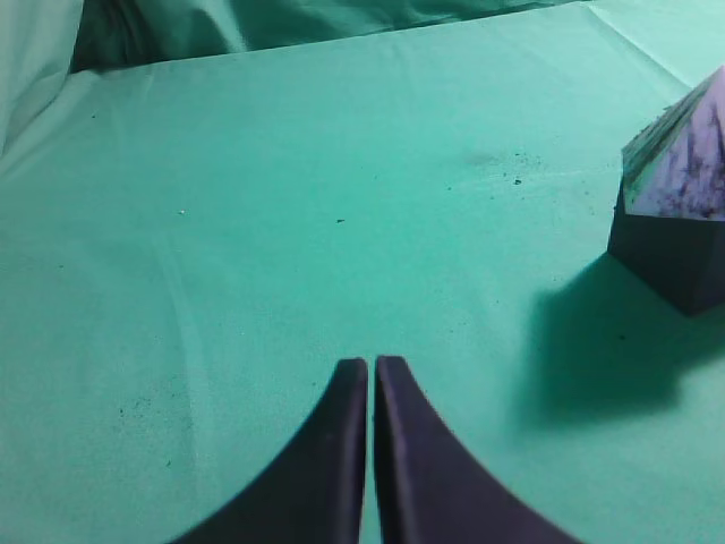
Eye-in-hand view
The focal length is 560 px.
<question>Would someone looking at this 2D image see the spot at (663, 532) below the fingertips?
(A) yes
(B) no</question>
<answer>(A)</answer>
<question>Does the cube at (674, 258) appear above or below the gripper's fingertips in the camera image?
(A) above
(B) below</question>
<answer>(A)</answer>
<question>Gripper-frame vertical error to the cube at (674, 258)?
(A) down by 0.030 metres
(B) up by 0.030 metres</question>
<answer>(A)</answer>
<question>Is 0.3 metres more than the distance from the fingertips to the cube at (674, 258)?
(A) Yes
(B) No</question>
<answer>(A)</answer>
